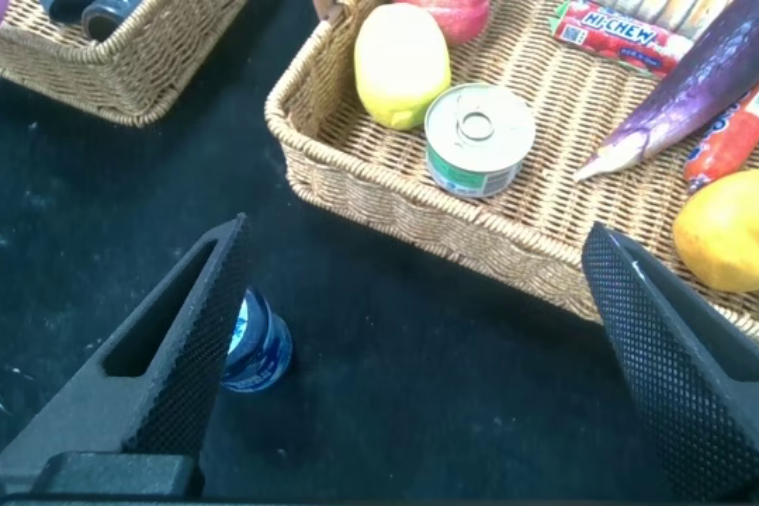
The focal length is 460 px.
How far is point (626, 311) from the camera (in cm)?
10.4
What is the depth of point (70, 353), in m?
0.27
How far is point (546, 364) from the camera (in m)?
0.27
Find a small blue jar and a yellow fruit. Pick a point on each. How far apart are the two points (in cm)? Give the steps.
Small blue jar: at (260, 353), depth ≈ 21.3 cm
Yellow fruit: at (404, 75), depth ≈ 28.0 cm
Gap in the image plane ≈ 17.2 cm
Depth gap = 28.0 - 21.3 = 6.7 cm
Distance = √(gap in the image plane² + depth gap²) = √(17.2² + 6.7²) = 18.5 cm
